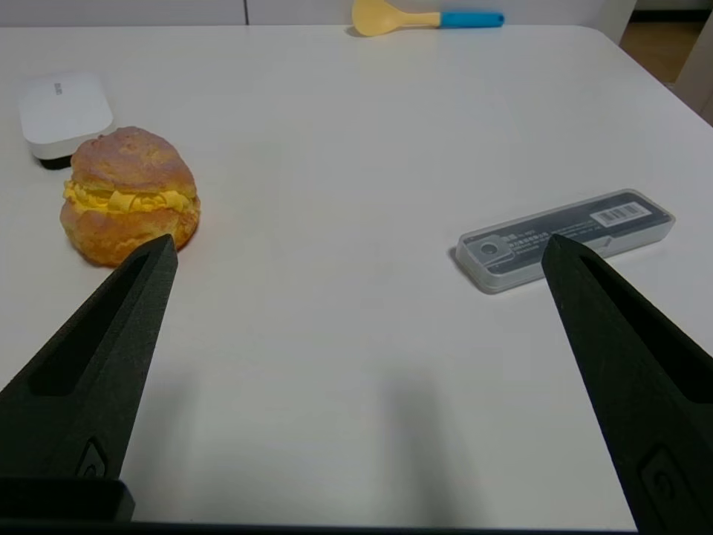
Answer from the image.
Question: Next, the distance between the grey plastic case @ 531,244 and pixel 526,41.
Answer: My estimate is 38.0 cm.

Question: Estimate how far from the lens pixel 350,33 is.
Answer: Estimated at 55.0 cm.

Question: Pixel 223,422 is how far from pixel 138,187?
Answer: About 12.6 cm, straight-line.

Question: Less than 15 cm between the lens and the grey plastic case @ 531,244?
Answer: no

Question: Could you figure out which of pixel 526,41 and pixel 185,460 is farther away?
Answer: Pixel 526,41.

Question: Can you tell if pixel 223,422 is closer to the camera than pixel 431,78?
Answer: yes

